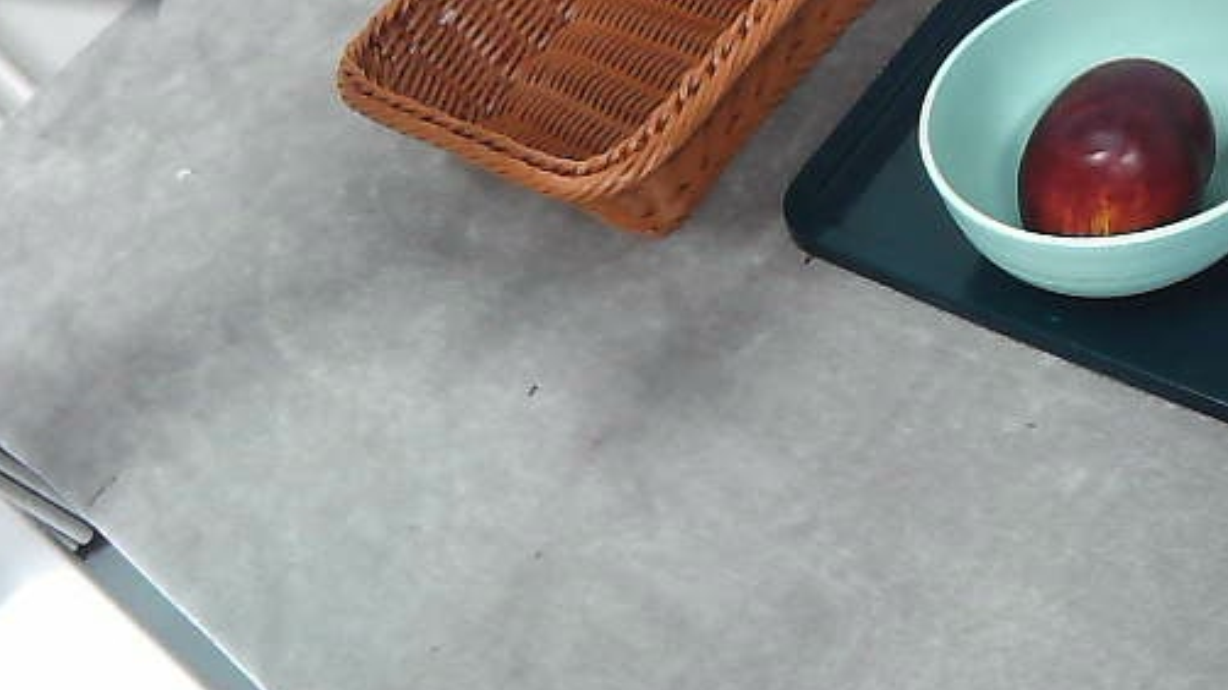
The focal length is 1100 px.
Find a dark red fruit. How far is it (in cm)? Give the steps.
Location: (1119, 157)
Edges: (1026, 148), (1214, 148)
Apparent size = 1214 - 1026 = 188 px
True size ~ 5.7 cm
Depth = focal length * true size / apparent size = 1100 * 5.7 / 188 = 33.4 cm
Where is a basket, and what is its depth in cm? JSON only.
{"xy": [590, 59], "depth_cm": 52.5}
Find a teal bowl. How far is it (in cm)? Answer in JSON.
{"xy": [1204, 23], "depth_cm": 36.9}
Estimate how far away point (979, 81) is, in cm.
38.6
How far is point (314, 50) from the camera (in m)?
0.625
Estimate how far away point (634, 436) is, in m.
0.417
